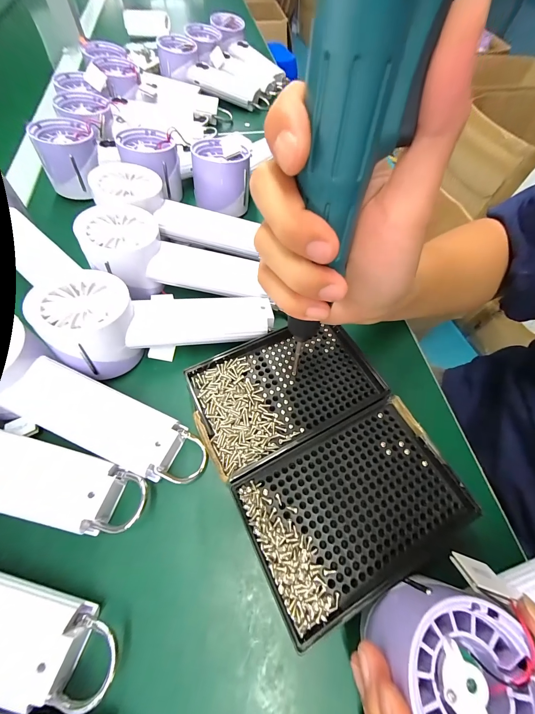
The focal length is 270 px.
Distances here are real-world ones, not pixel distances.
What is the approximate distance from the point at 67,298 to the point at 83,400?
74 mm

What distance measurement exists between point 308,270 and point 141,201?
20.6cm

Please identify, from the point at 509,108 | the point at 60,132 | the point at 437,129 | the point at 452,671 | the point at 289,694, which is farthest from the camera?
the point at 509,108

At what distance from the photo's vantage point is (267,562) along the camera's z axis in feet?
0.518

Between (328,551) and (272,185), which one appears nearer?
(272,185)

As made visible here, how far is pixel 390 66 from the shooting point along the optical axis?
9.0 centimetres

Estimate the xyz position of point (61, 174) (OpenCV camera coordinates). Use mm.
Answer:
(-235, -209, 310)

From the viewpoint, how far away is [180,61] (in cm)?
42.9

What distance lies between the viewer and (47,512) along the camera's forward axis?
16.1cm

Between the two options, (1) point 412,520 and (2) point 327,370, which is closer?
(1) point 412,520

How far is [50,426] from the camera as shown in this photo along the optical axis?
184 millimetres

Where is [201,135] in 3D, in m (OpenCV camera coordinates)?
(-0.094, -0.314, 0.386)

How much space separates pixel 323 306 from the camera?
5.84 inches

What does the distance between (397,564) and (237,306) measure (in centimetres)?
21.3

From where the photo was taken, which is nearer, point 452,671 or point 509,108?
point 452,671

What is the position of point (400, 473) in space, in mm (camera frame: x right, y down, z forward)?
(93, 81, 190)

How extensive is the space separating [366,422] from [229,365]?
0.382 feet

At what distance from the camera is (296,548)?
6.51 inches

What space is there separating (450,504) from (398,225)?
0.181m

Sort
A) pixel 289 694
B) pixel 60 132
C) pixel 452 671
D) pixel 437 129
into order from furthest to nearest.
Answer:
pixel 60 132, pixel 289 694, pixel 452 671, pixel 437 129

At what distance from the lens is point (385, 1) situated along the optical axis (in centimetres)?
7.8

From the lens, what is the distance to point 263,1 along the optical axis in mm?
1595

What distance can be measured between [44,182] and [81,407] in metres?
0.321
